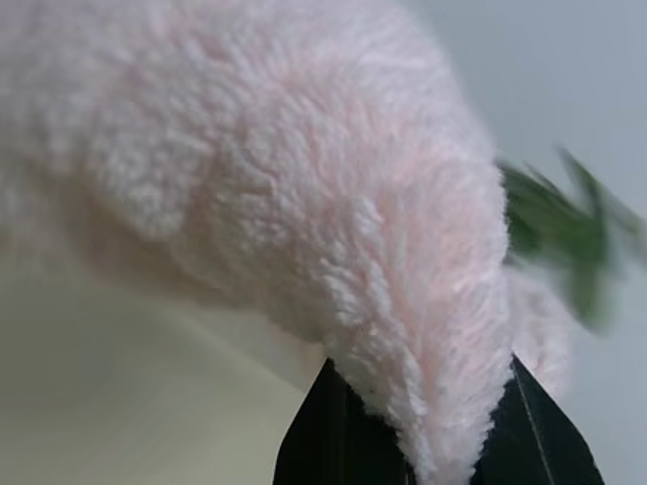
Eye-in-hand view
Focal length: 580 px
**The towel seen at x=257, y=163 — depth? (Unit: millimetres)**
71 millimeters.

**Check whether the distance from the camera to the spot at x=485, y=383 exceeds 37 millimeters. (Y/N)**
Y.

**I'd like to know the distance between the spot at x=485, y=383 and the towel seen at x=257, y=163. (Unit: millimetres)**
37 millimeters.

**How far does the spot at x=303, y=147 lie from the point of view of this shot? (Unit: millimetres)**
70 millimeters.

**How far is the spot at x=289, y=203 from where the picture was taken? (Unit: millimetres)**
67 millimeters.

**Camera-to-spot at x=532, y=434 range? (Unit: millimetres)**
60 millimeters.

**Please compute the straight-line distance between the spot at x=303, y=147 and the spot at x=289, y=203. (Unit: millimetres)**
8 millimeters.

